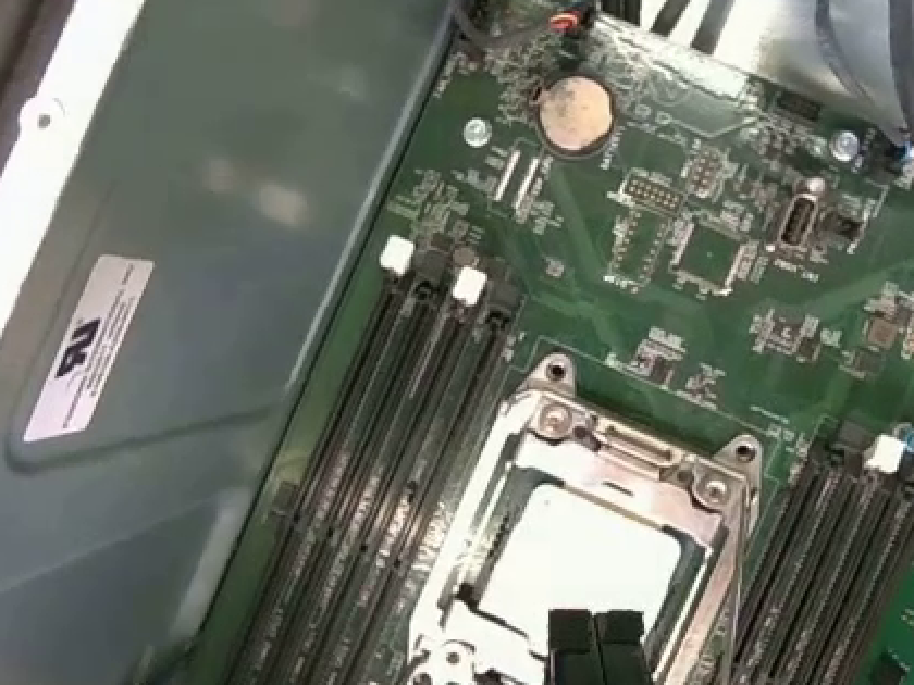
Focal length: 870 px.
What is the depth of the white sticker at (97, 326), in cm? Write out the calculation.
Real size ≈ 3.0 cm
Opposite edges: (54, 435), (125, 258)
Size in the image = √((125 - 54)² + (435 - 258)²) = 191 px
Depth = focal length · real size / size in the image = 870 · 3.0 / 191 = 13.7 cm
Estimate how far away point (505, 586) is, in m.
0.230
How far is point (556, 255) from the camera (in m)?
0.238
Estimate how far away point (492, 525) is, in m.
0.236
